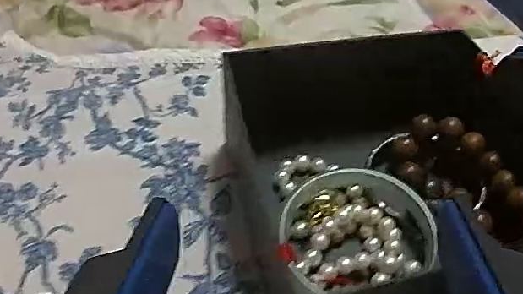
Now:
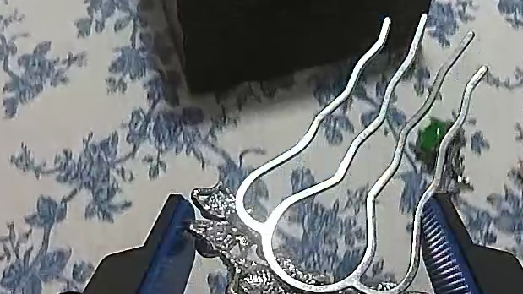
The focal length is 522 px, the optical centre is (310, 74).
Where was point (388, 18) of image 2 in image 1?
out of view
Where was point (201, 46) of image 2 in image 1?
out of view
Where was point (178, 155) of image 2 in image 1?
out of view
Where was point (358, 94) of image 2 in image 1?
out of view
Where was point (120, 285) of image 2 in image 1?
on the gripper
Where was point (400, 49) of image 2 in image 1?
out of view
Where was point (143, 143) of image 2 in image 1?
out of view
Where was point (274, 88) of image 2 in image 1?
out of view
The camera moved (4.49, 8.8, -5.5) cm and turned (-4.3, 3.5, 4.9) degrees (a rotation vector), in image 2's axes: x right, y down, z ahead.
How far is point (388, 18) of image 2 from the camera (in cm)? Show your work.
In image 1: out of view, so can't triangulate
Estimated depth ≈ 25.5 cm
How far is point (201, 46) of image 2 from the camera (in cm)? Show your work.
In image 1: out of view, so can't triangulate
Estimated depth ≈ 22.2 cm
